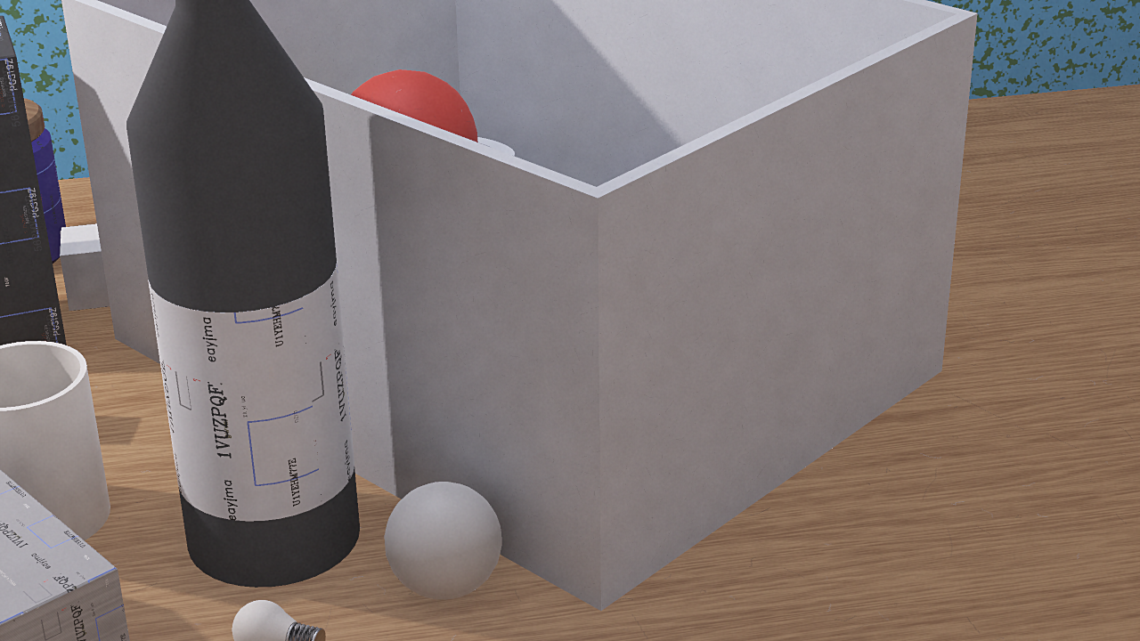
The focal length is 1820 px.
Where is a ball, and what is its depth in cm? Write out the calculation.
Pixel: (443, 540)
Edges: (443, 482), (443, 599)
Size in pixels = 599 - 482 = 117 px
Actual size ≈ 5.6 cm
Depth = focal length · actual size / size in pixels = 1820 · 5.6 / 117 = 87.1 cm
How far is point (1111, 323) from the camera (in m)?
1.113
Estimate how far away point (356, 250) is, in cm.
90.3
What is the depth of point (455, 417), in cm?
89.9
